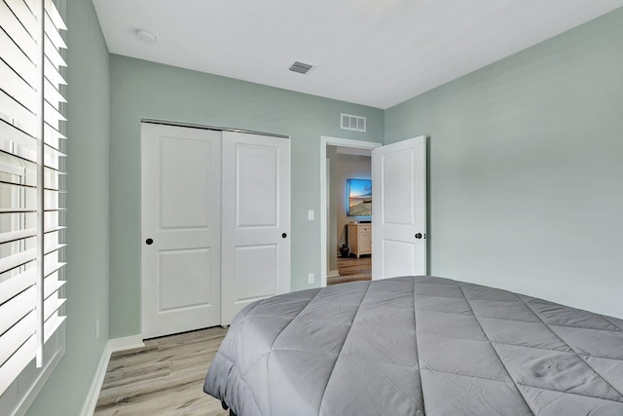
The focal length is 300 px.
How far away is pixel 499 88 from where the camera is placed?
2668 millimetres

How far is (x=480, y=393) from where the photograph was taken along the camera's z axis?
30.4 inches

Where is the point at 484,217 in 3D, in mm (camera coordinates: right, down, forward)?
(1622, 91, 2797)

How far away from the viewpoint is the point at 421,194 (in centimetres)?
326

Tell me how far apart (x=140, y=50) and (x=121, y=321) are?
7.61ft

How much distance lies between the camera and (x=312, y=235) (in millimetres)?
3502

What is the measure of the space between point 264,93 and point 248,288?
82.5 inches

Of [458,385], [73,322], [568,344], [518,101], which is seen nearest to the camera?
[458,385]

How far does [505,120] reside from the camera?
2.63 m

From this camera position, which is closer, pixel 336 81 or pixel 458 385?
pixel 458 385

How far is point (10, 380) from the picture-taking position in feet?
2.48

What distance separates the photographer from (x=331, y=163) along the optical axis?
17.5ft

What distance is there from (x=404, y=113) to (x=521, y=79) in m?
1.33

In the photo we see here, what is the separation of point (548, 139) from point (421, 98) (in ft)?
4.81

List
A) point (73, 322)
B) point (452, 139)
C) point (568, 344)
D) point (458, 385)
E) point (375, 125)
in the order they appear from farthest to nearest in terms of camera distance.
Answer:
point (375, 125), point (452, 139), point (73, 322), point (568, 344), point (458, 385)

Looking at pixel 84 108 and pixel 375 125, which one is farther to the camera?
pixel 375 125

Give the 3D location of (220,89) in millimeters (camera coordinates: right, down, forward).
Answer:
(-914, -1192, 2992)

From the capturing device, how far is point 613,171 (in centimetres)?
200

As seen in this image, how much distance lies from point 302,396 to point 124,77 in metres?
2.90

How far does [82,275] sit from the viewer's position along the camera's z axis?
5.14 feet

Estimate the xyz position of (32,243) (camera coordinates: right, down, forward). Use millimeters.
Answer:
(-928, 117, 991)

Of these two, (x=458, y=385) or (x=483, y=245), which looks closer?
(x=458, y=385)

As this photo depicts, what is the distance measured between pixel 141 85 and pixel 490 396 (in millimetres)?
3163
